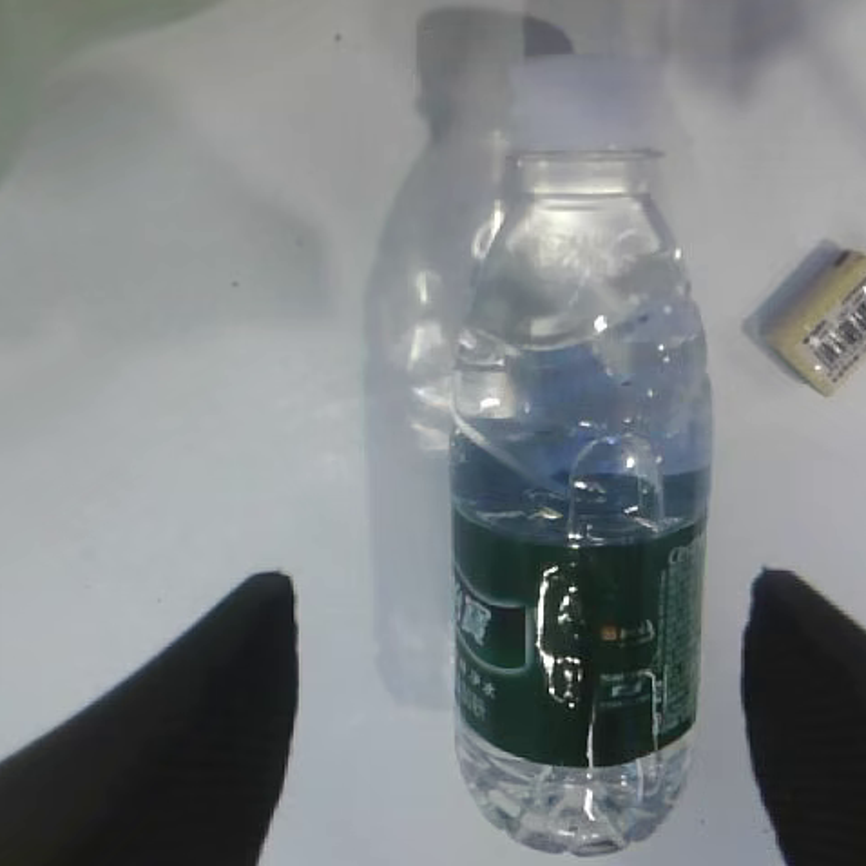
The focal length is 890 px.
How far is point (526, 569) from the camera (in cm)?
18.8
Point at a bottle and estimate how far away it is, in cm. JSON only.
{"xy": [582, 613], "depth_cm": 18.8}
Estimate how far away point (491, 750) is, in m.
0.206
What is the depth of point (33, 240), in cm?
20.3
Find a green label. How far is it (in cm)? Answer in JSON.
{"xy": [520, 602], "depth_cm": 19.0}
